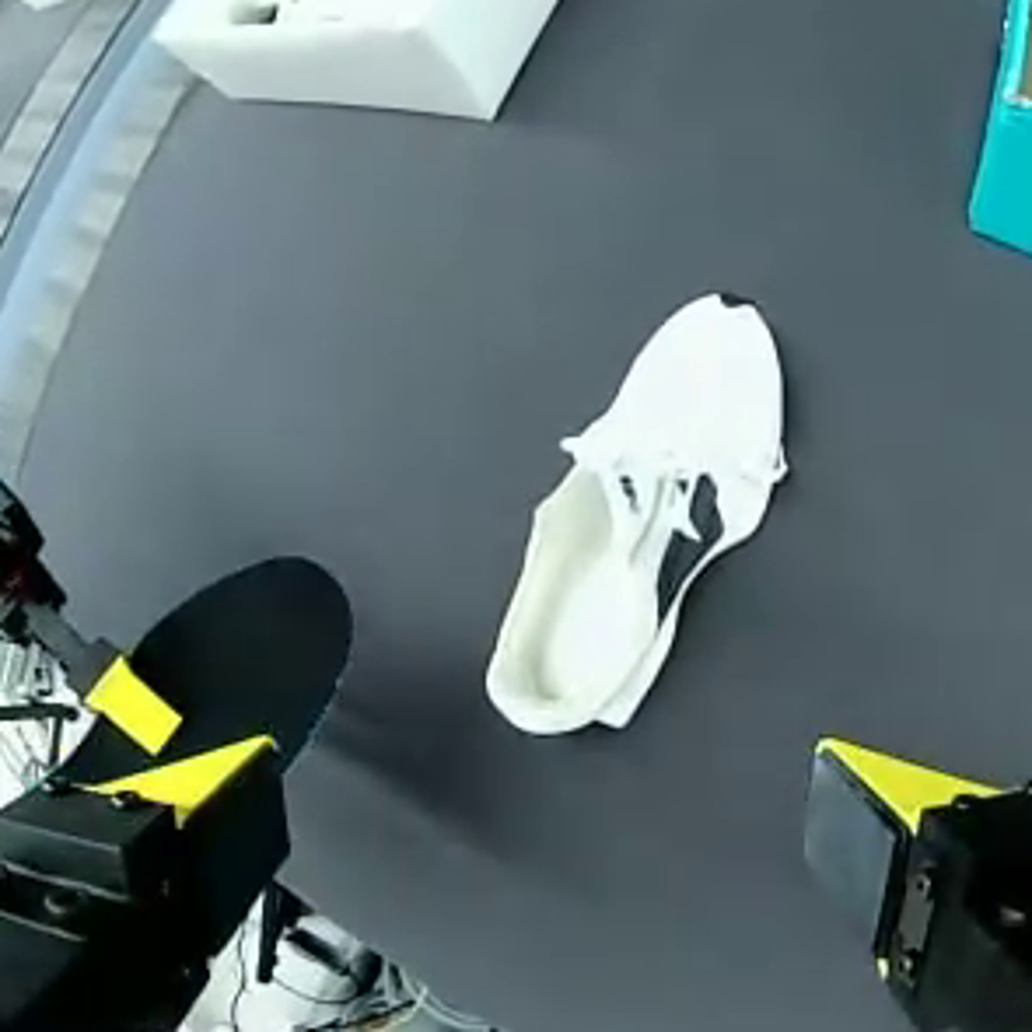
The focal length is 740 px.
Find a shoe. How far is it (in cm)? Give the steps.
Position in the image: (680, 467)
Endpoints: (507, 720), (765, 329)
Size in the image = √((765 - 507)² + (720 - 329)²) = 468 px
Actual size ≈ 27.7 cm
Depth = focal length × actual size / size in the image = 740 × 27.7 / 468 = 43.8 cm
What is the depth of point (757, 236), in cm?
48.6
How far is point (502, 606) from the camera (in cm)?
50.8
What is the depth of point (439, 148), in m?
0.592
